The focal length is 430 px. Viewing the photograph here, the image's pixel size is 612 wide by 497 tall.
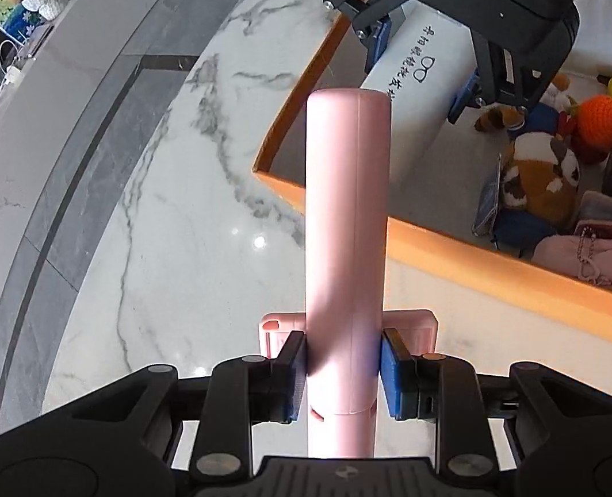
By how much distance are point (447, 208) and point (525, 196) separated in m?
0.075

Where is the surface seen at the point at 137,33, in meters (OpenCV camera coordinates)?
(-0.694, -0.850, 1.475)

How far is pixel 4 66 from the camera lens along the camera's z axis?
4.169 ft

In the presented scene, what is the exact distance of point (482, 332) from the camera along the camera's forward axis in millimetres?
256

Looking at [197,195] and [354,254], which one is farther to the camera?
[197,195]

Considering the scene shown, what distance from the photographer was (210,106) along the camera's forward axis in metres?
0.446

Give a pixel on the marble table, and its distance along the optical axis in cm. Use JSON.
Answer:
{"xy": [160, 221], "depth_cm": 42.5}

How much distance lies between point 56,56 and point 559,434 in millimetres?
1749

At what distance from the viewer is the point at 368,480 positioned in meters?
0.058

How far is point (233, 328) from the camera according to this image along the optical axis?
1.134 feet

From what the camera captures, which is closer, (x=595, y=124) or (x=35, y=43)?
(x=595, y=124)

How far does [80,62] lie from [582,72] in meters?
1.687

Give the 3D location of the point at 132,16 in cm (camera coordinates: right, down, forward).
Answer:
(-74.1, -94.8, 148.8)

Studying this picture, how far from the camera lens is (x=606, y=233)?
0.587 feet

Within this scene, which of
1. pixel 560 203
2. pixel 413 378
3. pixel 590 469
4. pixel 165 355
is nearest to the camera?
pixel 590 469

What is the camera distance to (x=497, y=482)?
5.5 cm

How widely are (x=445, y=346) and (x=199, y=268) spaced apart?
0.226 m

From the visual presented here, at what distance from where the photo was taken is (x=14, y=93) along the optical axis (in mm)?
1188
